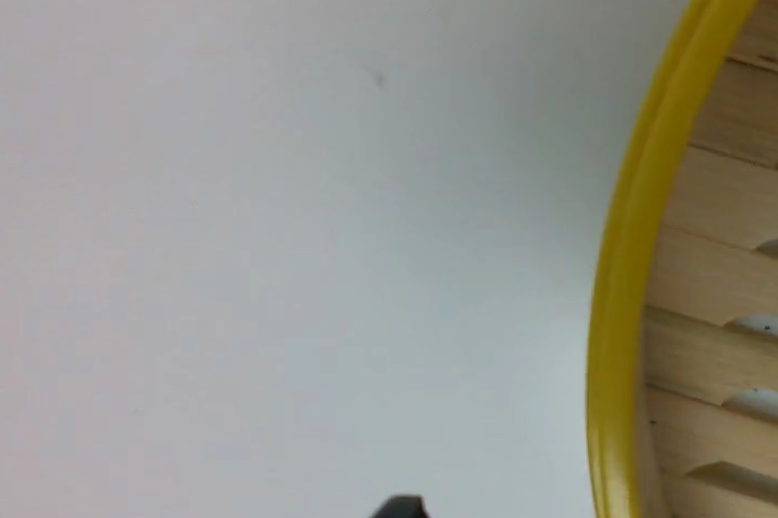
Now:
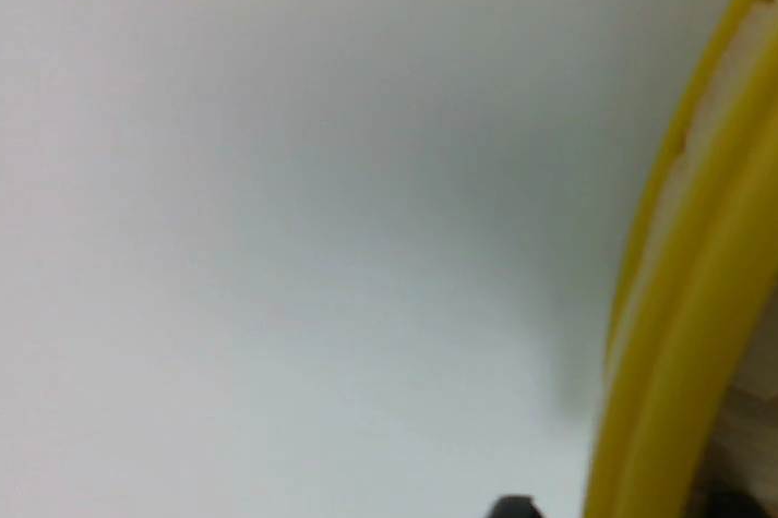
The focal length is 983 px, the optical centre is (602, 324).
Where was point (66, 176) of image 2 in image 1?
[248, 237]
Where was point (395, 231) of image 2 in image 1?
[468, 249]
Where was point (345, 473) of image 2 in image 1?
[448, 431]
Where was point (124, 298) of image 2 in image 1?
[290, 318]
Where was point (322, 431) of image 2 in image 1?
[429, 400]
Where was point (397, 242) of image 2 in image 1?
[470, 256]
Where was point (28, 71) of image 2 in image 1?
[221, 169]
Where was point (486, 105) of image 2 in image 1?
[520, 154]
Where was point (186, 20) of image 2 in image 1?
[321, 123]
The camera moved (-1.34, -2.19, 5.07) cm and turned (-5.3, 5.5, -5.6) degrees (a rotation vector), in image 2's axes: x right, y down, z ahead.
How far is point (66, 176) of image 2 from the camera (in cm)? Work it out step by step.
Same point in image 1: (248, 237)
Lens distortion: small
With the camera's turn undone = (248, 237) rotated by (5.3, -5.5, 5.6) degrees = (147, 98)
Parallax in x = 147 - 66 = 81 px
Pixels from centre = 147 - 602 = -455 px
Depth = (focal length * move right - pixels from centre * move ahead) / parallax = (983 * (-1.34) - (-455) * 5.07) / 81 = (-1317.22 - (-2306.85)) / 81 = 989.63 / 81 = 12.2 cm
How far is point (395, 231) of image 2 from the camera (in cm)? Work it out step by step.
Same point in image 1: (468, 249)
Lens distortion: small
With the camera's turn undone = (468, 249) rotated by (5.3, -5.5, 5.6) degrees = (381, 137)
Parallax in y = 137 - 231 = -94 px
Pixels from centre = 137 - 324 = -187 px
Depth = (focal length * move down - pixels from centre * move ahead) / parallax = (983 * (-2.19) - (-187) * 5.07) / (-94) = (-2152.77 - (-948.09)) / (-94) = -1204.68 / (-94) = 12.8 cm
